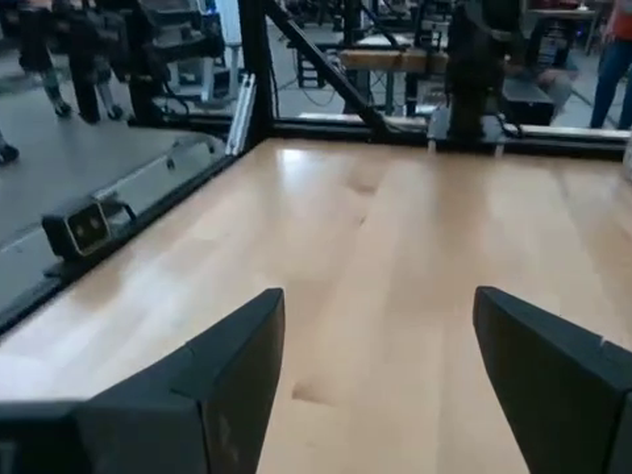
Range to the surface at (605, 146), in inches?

The camera is 24.7 inches from the surface at (605, 146).

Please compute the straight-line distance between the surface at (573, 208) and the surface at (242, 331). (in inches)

Close to 20.5 inches.

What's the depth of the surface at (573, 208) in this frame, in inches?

19.2 inches.

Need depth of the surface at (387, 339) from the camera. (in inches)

12.3 inches.

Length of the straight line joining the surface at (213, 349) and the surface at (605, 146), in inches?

Roughly 29.2 inches.

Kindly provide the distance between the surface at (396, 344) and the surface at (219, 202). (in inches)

Estimated: 12.2 inches.

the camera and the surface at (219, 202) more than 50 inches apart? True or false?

False.

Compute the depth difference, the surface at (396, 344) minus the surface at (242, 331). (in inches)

Something like 9.0 inches.

